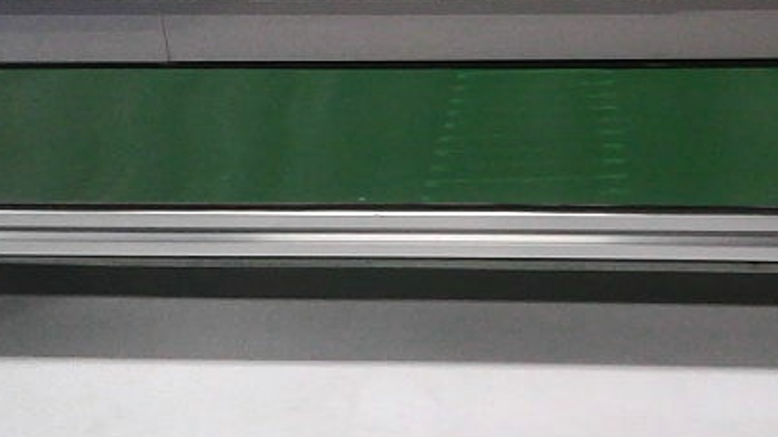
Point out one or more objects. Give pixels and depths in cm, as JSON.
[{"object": "green conveyor belt", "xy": [729, 136], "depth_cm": 40.5}]
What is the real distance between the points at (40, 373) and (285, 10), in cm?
36.6
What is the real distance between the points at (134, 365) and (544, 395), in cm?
16.8
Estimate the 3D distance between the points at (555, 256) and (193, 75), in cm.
23.3
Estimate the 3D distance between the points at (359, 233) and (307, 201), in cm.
2.4
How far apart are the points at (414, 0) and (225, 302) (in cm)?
32.1
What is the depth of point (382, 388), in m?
0.36
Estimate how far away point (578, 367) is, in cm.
37.5
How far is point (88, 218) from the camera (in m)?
0.37
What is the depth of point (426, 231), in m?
0.37
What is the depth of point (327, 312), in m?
0.41
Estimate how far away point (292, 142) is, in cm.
41.1
